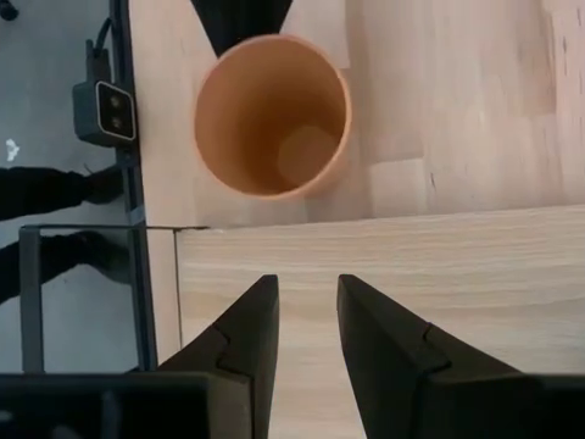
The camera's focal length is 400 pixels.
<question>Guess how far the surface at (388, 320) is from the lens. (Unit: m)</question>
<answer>0.079 metres, roughly.</answer>
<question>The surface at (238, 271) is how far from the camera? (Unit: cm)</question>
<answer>Its depth is about 28.7 centimetres.</answer>
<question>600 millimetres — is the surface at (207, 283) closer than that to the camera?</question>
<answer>yes</answer>
